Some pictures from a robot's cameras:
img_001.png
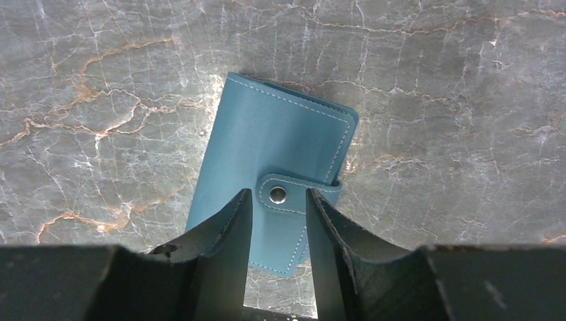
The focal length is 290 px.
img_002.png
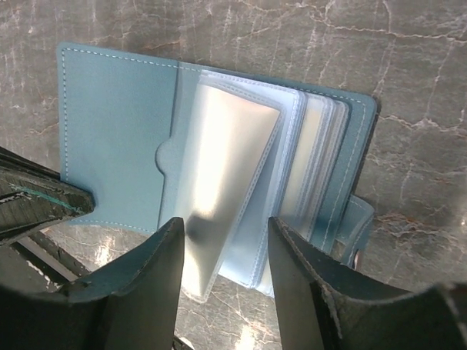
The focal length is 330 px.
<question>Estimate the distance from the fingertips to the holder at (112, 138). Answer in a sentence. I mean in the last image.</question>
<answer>The fingertips are 8.1cm from the holder at (112, 138).</answer>
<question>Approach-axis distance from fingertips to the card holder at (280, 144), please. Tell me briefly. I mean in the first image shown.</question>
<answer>2.6cm from the fingertips.</answer>
